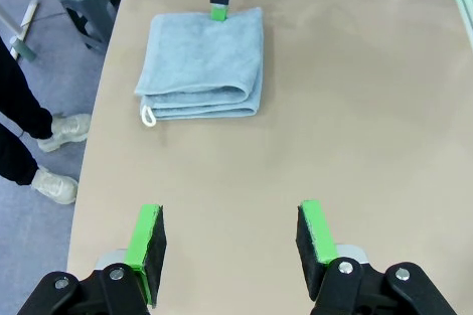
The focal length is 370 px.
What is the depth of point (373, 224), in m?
0.415
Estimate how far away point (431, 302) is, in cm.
8.0
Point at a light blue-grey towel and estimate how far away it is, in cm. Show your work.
Pixel: (204, 62)
Opposite edges: (143, 67), (261, 62)
Size in pixels = √((261 - 143)² + (67 - 62)²) = 118 px
Real size ≈ 17.7 cm
Distance from the camera = focal length × real size / size in pixels = 370 × 17.7 / 118 = 55.5 cm
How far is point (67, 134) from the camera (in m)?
1.505
